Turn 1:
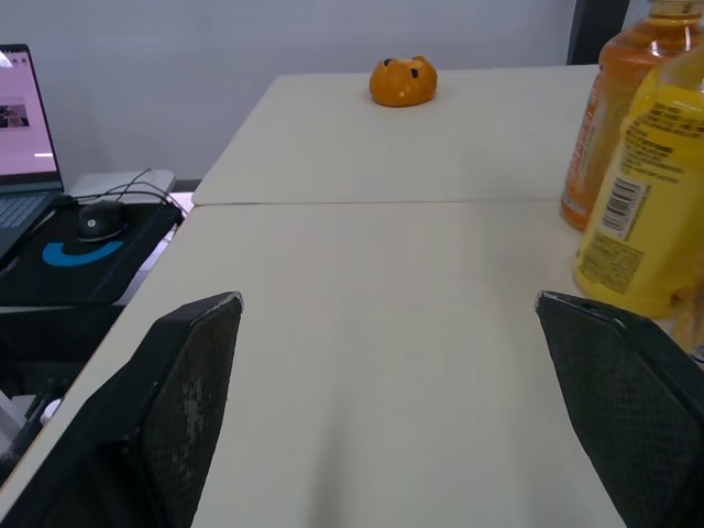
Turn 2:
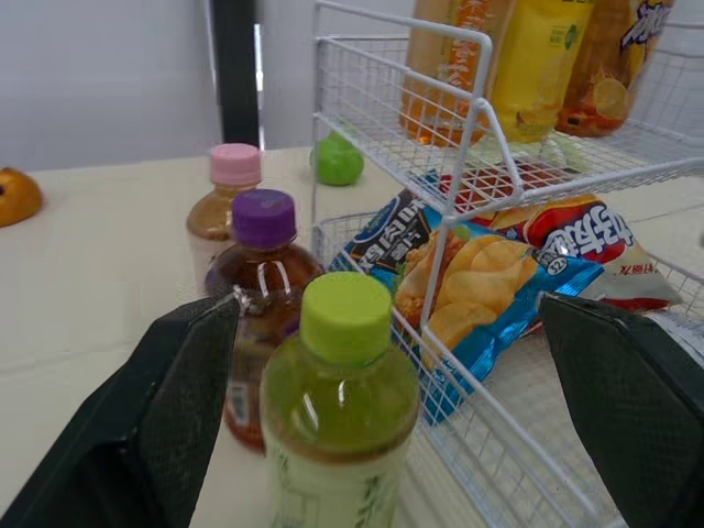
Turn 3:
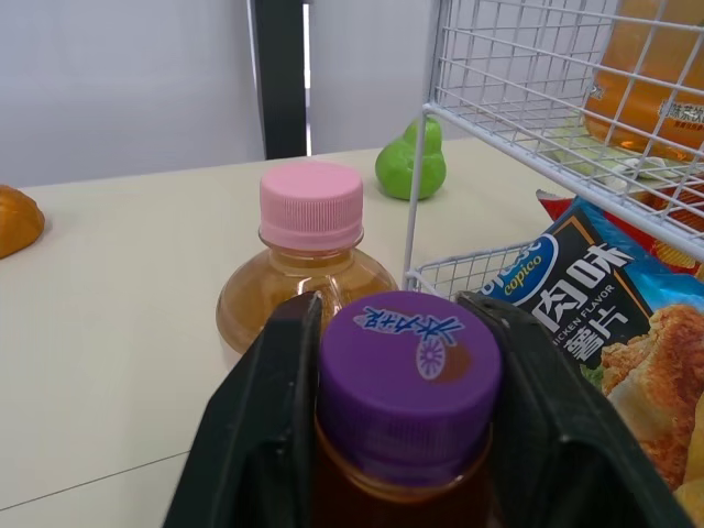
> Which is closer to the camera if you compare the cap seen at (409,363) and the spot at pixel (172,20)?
The cap seen at (409,363)
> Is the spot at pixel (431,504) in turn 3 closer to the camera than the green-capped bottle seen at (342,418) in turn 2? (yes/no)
Yes
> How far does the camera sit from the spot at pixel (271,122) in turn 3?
68.4 centimetres
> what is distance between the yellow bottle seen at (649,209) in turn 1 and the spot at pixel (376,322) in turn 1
14.5 centimetres
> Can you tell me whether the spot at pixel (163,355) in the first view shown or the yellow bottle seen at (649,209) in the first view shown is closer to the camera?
The spot at pixel (163,355) in the first view shown
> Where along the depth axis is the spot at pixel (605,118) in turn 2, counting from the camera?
30.7 centimetres
